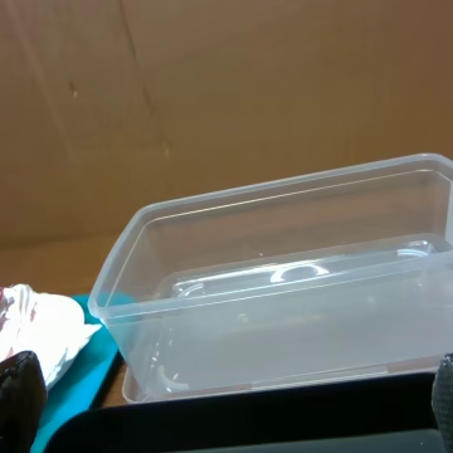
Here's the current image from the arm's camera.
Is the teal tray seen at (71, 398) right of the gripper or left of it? left
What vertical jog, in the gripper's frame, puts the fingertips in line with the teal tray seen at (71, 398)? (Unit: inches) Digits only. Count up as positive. -8.3
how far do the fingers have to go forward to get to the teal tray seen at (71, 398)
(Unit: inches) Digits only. 7.2
